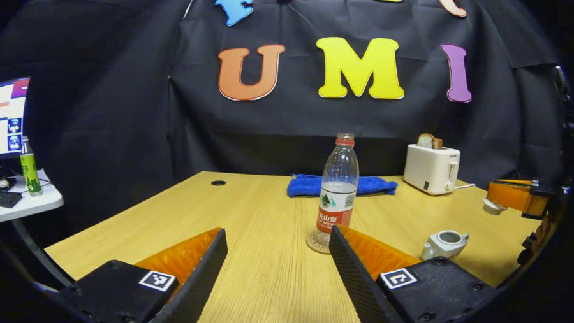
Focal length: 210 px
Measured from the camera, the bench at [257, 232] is 0.354 m away.
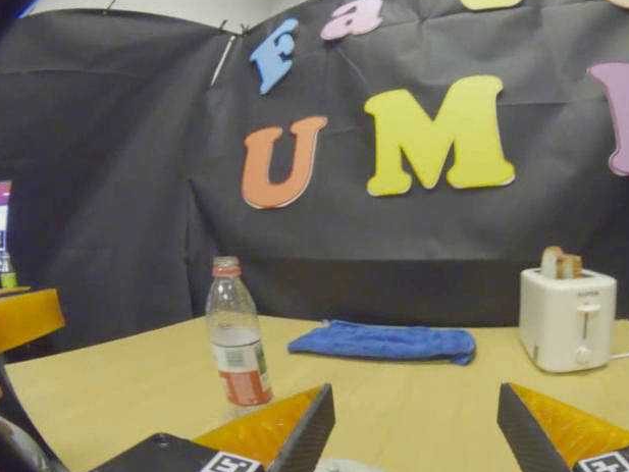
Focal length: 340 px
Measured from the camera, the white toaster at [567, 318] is 0.331 m away.
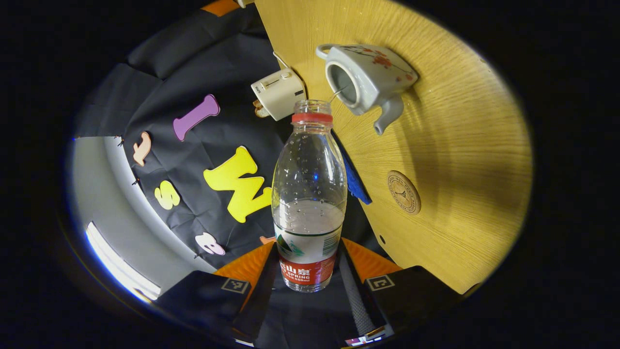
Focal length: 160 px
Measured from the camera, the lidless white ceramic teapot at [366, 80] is 0.099 m away.
